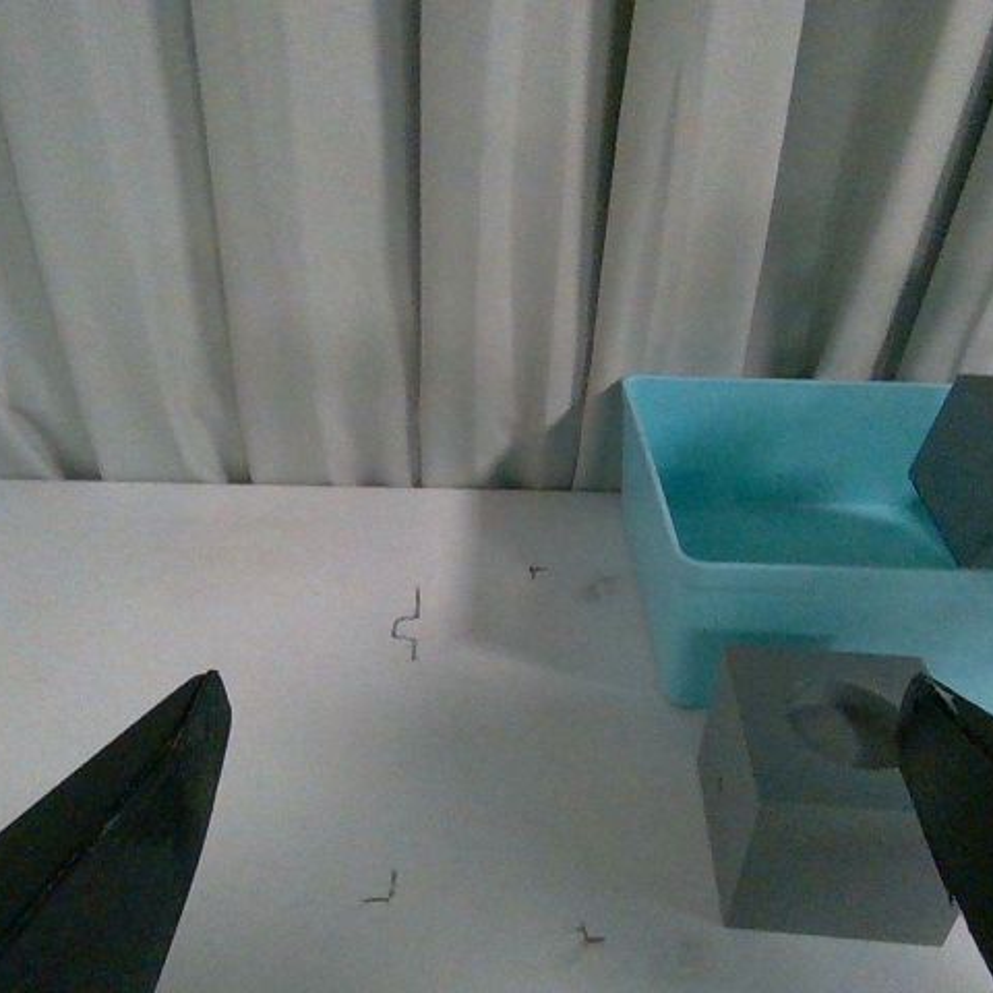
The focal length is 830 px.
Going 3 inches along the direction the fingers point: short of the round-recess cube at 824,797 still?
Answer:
yep
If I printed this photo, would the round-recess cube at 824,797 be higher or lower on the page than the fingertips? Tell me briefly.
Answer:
In the photo, the round-recess cube at 824,797 appears lower than the fingertips.
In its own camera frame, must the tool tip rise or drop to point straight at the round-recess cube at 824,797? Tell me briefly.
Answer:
Camera frame says down.
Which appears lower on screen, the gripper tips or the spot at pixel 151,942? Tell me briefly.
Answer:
In the photo, the spot at pixel 151,942 appears lower than the gripper tips.
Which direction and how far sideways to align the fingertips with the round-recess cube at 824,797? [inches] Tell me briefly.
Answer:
About 4.9 inches right, I think.
